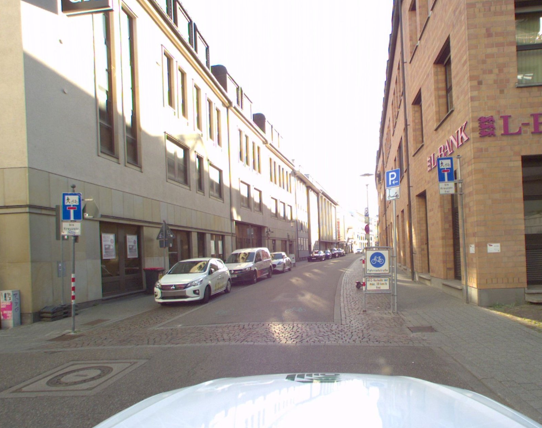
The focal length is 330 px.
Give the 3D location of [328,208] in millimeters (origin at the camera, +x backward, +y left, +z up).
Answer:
(-69814, -12652, 1227)

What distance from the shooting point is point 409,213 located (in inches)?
542

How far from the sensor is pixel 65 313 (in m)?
9.50

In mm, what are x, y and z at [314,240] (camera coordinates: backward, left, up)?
(-54347, -7555, -4335)

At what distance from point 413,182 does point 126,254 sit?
11672mm

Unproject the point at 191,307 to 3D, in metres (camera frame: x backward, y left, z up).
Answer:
(-10.41, 2.41, -2.88)

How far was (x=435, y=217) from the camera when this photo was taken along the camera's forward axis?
10599 millimetres

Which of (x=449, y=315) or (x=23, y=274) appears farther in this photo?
(x=23, y=274)

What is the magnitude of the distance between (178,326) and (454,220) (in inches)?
335

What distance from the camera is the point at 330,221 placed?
69.5 m

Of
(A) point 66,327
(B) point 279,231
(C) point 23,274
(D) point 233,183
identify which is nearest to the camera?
(A) point 66,327

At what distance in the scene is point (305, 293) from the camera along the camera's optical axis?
37.2 ft

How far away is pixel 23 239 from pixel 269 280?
10507mm

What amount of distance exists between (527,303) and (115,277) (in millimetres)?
12744

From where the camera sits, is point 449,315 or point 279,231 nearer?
point 449,315

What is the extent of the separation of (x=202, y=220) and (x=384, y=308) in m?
13.3

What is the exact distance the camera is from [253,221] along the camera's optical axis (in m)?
28.1

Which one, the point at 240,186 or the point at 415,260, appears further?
the point at 240,186

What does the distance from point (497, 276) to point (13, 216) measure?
12.3m

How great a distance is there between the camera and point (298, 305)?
29.6ft

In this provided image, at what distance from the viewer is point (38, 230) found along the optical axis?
31.2 ft

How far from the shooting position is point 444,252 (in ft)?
32.8

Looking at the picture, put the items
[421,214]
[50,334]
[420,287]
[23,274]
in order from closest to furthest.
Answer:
1. [50,334]
2. [23,274]
3. [420,287]
4. [421,214]
